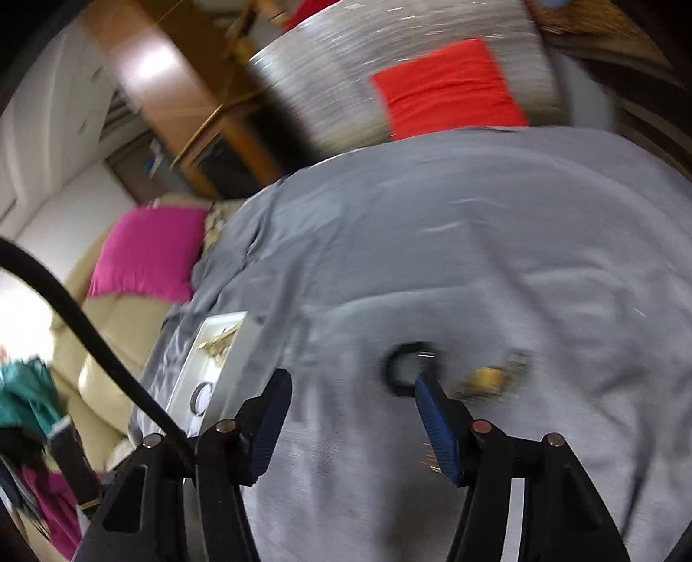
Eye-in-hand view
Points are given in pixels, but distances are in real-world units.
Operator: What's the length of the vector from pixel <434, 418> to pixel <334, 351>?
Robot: 8.9 inches.
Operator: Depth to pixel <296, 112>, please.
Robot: 35.6 inches.
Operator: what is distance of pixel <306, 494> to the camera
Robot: 7.3 inches.
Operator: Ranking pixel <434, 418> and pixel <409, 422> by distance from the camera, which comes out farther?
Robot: Pixel <409, 422>.
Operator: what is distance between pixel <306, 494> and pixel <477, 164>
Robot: 22.1 inches.
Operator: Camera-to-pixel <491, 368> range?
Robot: 7.2 inches.
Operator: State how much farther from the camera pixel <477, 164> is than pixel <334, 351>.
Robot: 4.8 inches.
